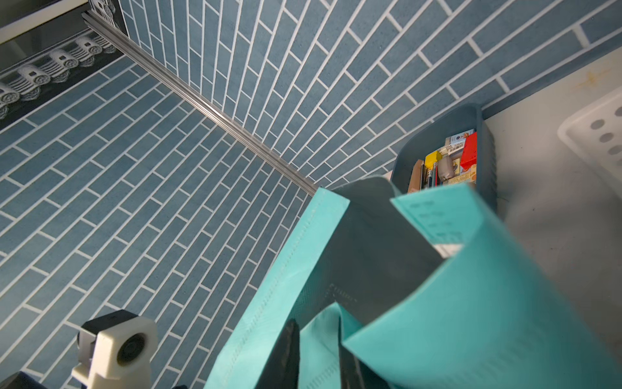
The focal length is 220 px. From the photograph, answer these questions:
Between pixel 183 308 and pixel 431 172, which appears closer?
pixel 431 172

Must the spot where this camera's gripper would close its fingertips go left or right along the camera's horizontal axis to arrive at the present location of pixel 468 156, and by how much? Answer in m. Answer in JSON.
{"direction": "right", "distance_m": 0.251}

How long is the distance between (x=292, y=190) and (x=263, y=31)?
0.501 metres

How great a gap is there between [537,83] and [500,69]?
6.3 centimetres

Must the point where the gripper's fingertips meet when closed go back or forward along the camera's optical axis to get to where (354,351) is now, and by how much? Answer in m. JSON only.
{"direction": "back", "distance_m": 0.027}

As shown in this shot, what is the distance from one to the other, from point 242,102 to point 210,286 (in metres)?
0.546

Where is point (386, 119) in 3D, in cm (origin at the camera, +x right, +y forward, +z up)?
(18.0, 53.7, 18.9)

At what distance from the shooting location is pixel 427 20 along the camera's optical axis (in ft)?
1.202

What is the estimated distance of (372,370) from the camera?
0.214 feet

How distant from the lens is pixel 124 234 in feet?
1.962

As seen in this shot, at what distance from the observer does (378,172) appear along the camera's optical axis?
69.2 cm

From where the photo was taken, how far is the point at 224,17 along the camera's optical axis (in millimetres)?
510

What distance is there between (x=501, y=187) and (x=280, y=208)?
658 millimetres

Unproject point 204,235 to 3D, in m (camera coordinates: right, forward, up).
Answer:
(-0.348, 0.691, -0.099)

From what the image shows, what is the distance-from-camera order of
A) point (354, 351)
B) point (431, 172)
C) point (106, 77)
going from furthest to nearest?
point (106, 77)
point (431, 172)
point (354, 351)

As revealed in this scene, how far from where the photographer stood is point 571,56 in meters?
0.325

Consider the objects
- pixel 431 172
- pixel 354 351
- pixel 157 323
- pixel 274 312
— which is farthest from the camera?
pixel 157 323

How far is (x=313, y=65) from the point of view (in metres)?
0.508

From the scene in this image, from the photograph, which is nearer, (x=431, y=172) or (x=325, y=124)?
(x=431, y=172)

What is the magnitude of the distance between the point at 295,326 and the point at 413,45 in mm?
482

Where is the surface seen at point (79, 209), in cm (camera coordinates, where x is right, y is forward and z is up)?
(-61.2, 56.9, -1.9)

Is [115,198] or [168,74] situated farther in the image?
[168,74]

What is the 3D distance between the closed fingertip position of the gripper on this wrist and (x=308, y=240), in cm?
4.6

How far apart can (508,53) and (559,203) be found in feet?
0.836

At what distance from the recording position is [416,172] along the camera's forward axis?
1.484ft

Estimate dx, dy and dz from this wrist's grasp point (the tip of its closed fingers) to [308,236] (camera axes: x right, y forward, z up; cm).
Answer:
(-0.4, 3.6, 3.1)

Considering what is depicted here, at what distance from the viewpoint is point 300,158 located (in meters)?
0.804
